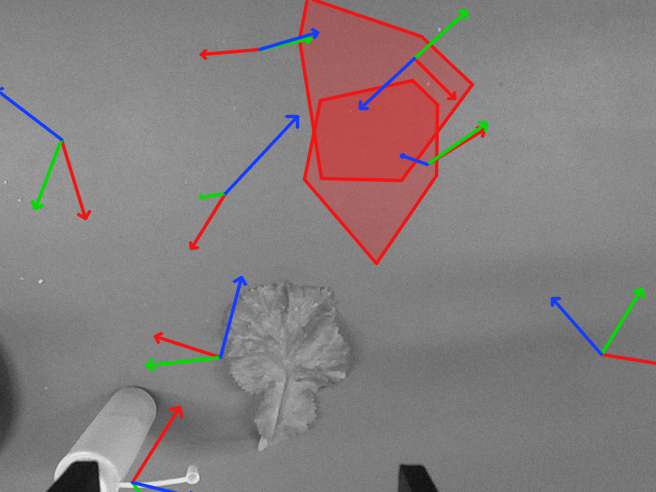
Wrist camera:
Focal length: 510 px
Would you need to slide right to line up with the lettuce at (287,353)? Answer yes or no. Yes
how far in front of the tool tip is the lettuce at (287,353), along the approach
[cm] ~32.2 centimeters
